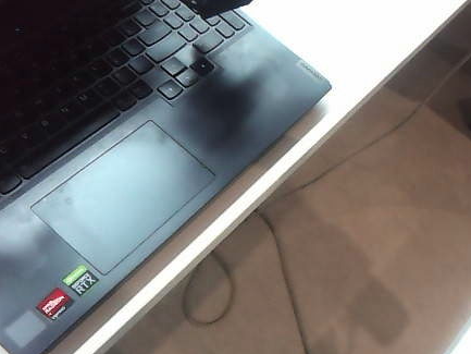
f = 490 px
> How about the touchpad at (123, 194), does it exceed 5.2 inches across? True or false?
False
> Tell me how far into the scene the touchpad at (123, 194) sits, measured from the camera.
0.384 metres
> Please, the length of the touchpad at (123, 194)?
0.119 metres
